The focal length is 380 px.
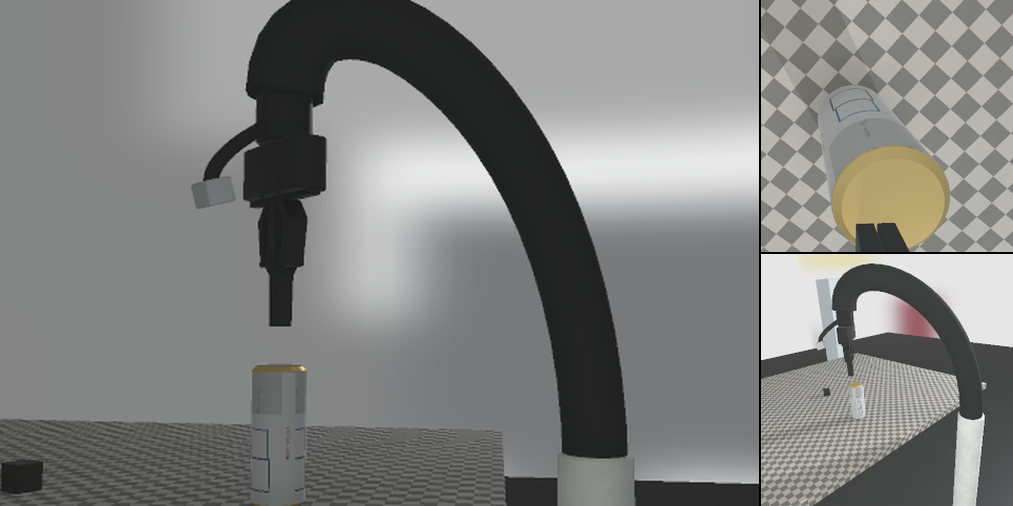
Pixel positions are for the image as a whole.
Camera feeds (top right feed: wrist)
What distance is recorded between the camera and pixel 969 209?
34.1cm

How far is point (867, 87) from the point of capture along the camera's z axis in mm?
282

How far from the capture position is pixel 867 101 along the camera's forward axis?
23.7 centimetres

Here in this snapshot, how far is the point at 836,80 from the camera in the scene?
11.06 inches

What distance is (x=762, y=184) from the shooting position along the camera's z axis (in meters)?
0.29
